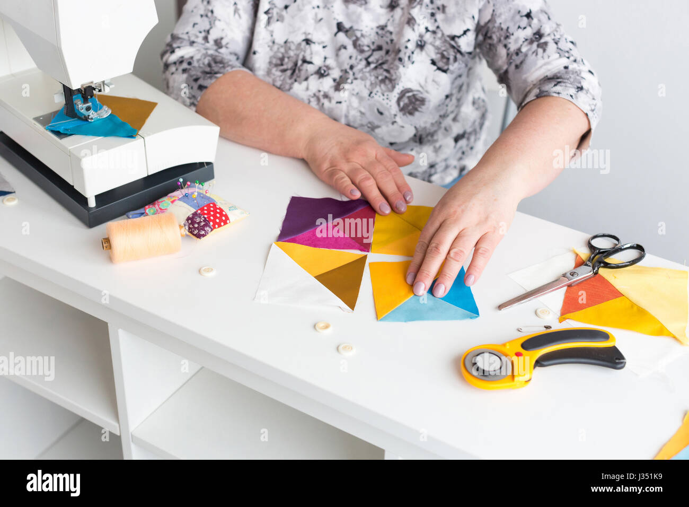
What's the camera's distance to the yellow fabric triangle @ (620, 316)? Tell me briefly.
111.6 centimetres, roughly.
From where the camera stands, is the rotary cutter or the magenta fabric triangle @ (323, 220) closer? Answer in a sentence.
The rotary cutter is in front.
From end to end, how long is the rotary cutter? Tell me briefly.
Approximately 15.9 centimetres.
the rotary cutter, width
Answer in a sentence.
That'd be about 4.7 centimetres.
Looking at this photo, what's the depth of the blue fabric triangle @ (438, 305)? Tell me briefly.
112.4 centimetres, roughly.
